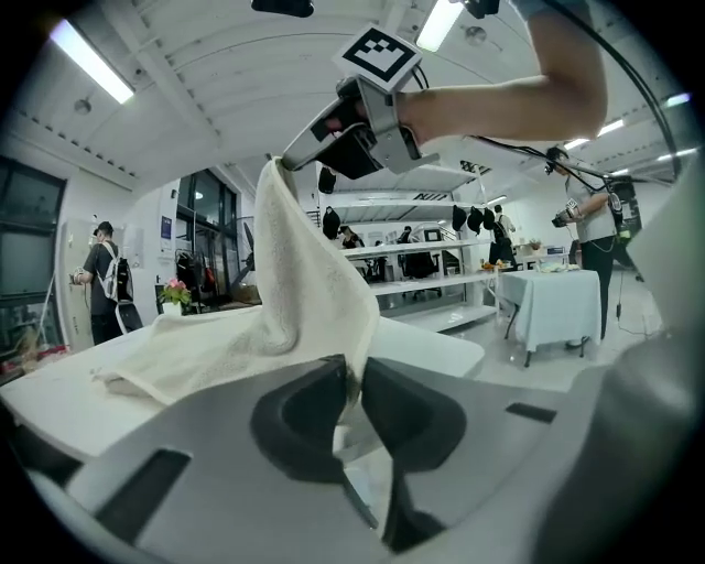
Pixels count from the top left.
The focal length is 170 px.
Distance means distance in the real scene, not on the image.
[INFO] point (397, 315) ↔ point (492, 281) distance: 1.4 meters
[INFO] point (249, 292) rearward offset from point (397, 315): 3.1 meters
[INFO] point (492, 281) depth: 1.8 meters
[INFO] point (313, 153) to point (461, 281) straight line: 1.8 meters
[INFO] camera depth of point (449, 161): 2.1 meters
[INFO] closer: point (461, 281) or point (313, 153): Point (313, 153)
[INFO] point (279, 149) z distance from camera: 1.8 meters
